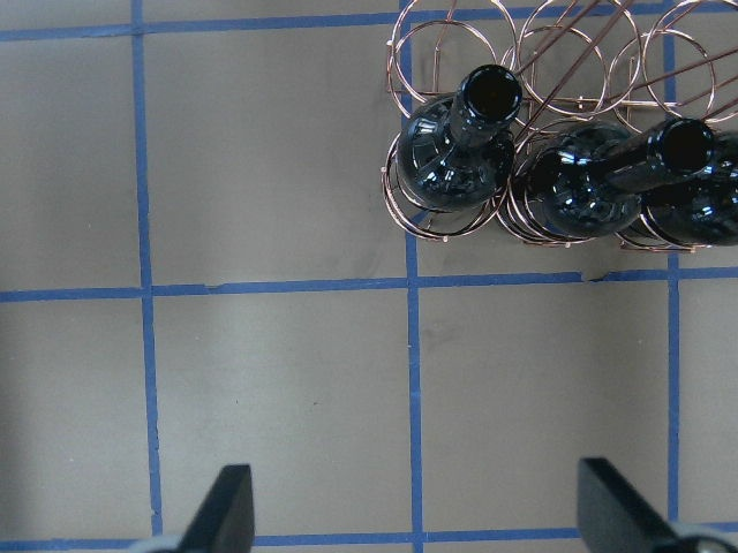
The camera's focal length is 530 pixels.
**what's the real distance the surface at (624, 448) to the surface at (424, 432)
(in cm)**
18.5 cm

**Does the surface at (559, 264) sit beyond the 80 cm mark from the camera? Reply YES or NO.**
NO

**Please estimate how far the surface at (258, 201) lies from the surface at (532, 296). (in cm)**
26.4 cm

**the camera and the surface at (624, 448) less than 23 cm apart? Reply YES or NO.**
NO

**i need the depth for the surface at (121, 339)
(in cm)**
49.4 cm

**Compute the depth of the surface at (258, 201) in camera coordinates. (in cm)**
48.7 cm

**Where along the depth axis is the surface at (602, 422), counting from the camera (cm)?**
49.0 cm

